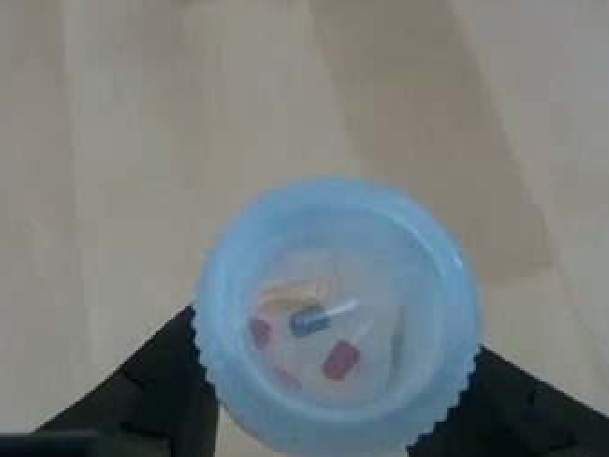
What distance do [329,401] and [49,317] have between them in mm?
134

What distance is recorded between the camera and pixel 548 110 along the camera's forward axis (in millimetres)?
193

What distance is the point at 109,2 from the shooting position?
22.7 cm

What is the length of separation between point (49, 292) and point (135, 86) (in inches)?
3.14

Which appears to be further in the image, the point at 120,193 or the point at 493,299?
the point at 120,193

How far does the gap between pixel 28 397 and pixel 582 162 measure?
182 millimetres

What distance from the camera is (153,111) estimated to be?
0.674 ft

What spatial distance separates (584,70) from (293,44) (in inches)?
3.82

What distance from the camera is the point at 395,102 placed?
199 mm

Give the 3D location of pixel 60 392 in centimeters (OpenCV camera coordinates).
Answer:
(-7.3, 4.9, 17.0)

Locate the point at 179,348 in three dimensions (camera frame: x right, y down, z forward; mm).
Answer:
(-18, 17, 82)

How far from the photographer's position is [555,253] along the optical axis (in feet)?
0.574

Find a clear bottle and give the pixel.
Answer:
(335, 319)

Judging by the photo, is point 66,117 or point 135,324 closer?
point 135,324

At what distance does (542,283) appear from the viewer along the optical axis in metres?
0.172

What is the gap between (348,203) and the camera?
0.080m

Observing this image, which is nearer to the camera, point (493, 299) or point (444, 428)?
point (444, 428)

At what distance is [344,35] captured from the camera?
0.211 metres
